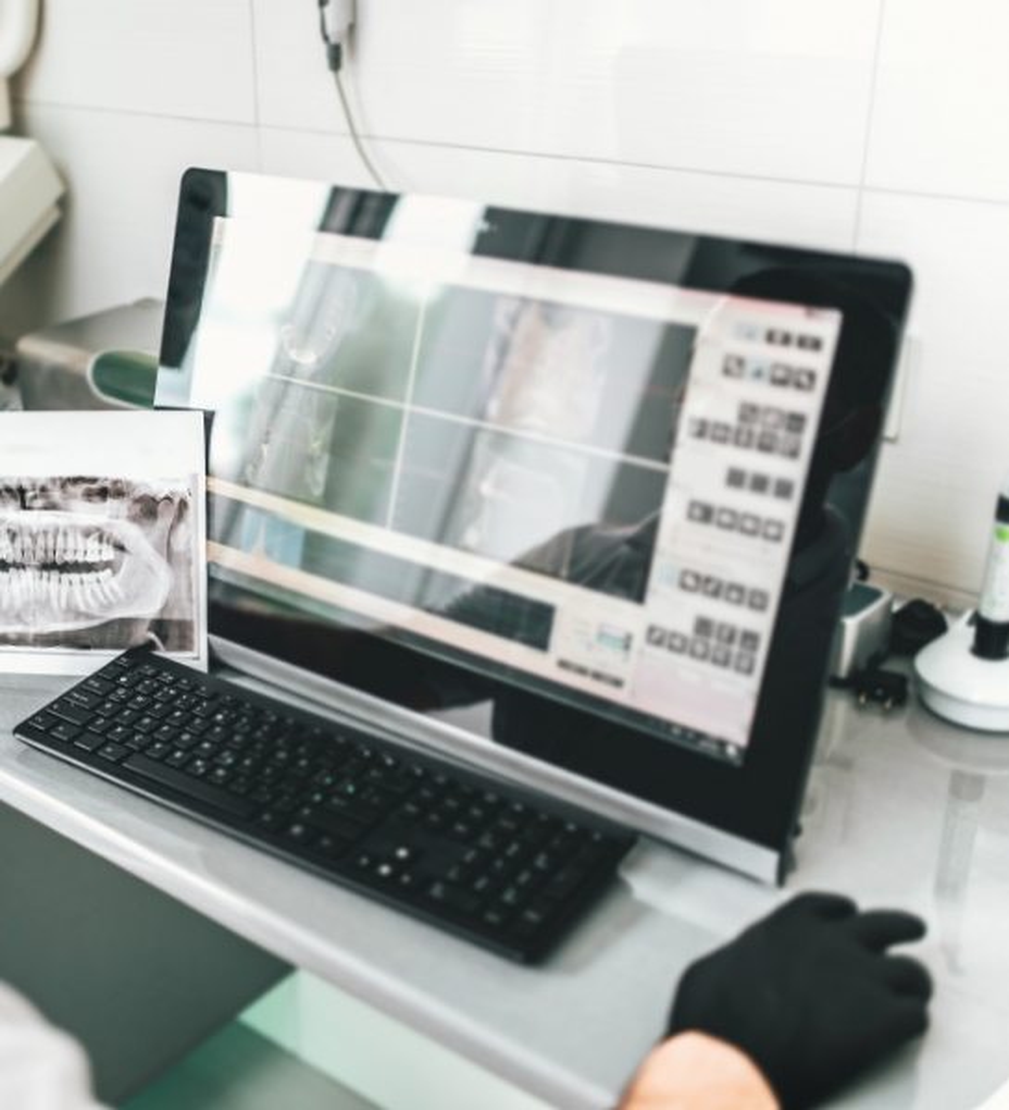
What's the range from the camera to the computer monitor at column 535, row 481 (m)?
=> 1.31 metres
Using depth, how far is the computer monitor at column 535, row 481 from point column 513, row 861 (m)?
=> 0.27 metres
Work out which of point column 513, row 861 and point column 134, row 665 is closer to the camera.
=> point column 513, row 861
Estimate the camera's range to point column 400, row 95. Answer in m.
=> 1.81 metres
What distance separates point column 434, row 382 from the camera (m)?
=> 1.35 metres
